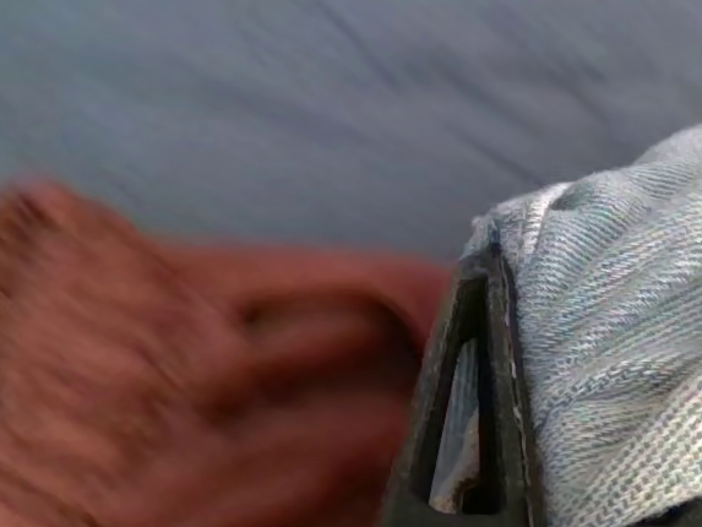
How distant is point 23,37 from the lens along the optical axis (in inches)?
8.38

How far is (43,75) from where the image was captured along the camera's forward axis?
0.21m

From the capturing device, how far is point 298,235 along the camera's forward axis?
243 mm

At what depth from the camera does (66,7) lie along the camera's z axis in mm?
218

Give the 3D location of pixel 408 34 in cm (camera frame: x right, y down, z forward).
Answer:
(2.0, -7.4, 26.5)

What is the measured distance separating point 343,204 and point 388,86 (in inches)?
1.66

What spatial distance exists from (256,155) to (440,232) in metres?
0.06

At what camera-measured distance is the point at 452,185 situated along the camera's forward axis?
0.872ft

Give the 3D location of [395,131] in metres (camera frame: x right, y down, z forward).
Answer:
(0.015, -0.042, 0.260)

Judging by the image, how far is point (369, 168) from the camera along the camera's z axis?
0.26 metres

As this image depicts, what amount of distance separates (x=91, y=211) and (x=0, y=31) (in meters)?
0.05

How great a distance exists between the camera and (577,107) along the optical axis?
11.43 inches

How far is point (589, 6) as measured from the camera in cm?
30.0

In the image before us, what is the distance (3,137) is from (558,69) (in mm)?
184

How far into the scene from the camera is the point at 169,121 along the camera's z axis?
0.23m

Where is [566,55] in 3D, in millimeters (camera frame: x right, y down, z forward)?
(80, -77, 292)

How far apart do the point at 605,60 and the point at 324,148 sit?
124mm

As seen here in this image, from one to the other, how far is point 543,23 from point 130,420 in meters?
0.20
